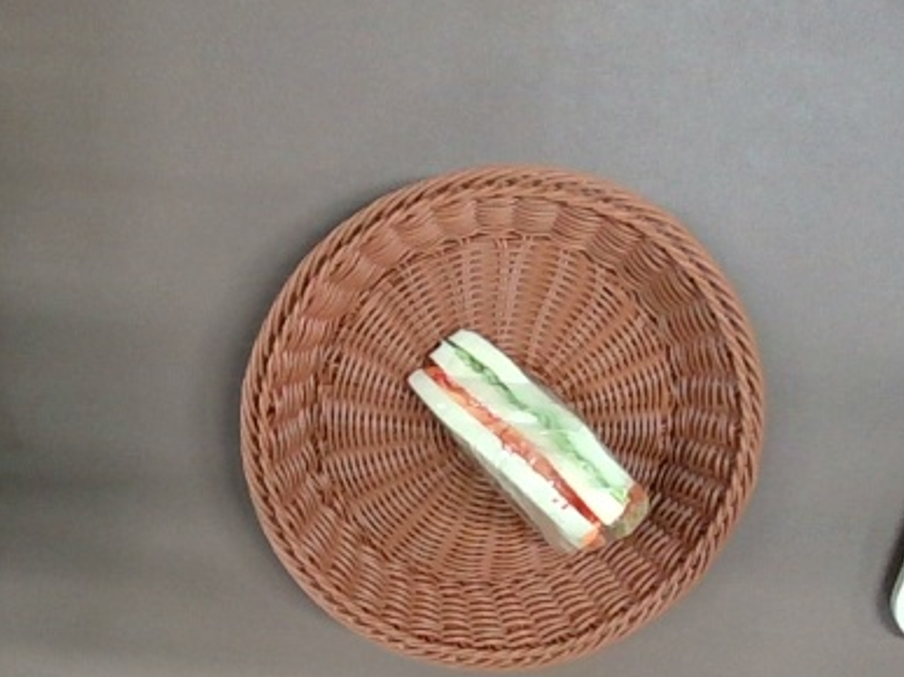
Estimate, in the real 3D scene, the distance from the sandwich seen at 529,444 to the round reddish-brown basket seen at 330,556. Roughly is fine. 0.15 meters
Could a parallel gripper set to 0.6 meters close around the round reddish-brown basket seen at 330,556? yes
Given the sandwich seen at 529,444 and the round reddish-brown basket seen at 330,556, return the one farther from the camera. the round reddish-brown basket
